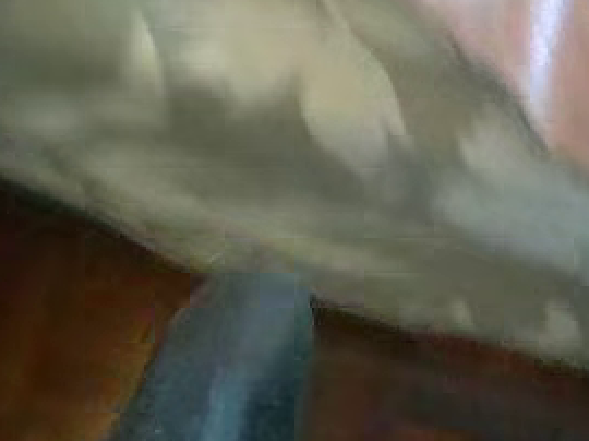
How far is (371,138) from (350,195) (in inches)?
1.23

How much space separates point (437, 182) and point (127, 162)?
0.341ft

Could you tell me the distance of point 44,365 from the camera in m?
0.658

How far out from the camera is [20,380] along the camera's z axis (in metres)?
0.658

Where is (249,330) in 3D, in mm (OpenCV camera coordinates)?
(-4, 10, 83)

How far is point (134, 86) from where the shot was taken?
25.7cm

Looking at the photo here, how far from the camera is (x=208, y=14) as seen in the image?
0.240 meters

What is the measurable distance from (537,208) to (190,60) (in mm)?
105

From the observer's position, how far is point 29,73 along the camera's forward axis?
0.874ft

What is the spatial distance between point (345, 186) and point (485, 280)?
0.247ft

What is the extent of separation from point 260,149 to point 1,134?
9.0 cm

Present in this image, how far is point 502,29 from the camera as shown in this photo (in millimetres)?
209

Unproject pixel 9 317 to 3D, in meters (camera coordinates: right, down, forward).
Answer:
(-0.202, 0.071, 0.666)

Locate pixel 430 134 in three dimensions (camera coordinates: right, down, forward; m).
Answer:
(0.037, -0.024, 0.240)

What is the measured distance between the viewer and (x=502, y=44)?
0.688 ft

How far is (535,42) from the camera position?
0.207 m

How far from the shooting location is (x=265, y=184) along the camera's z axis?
0.933 ft
